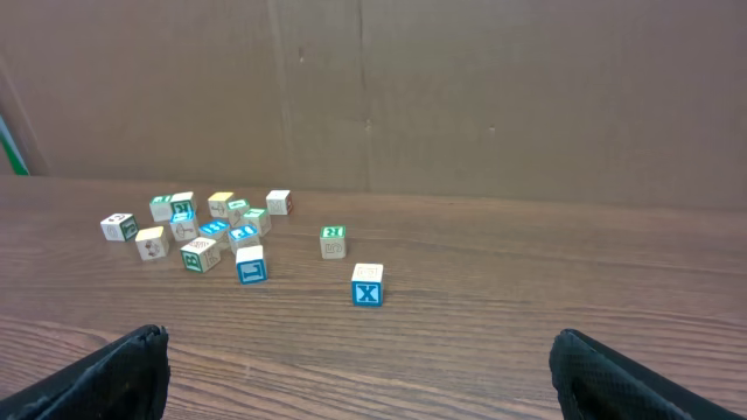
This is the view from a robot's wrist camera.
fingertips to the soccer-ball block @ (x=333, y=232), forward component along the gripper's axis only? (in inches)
Approximately 13.4 in
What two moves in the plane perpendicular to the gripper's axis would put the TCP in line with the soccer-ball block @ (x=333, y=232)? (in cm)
Left: 4.7 cm, down: 15.0 cm
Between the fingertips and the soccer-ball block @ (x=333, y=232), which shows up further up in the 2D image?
The soccer-ball block @ (x=333, y=232)
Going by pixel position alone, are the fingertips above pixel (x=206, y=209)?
No
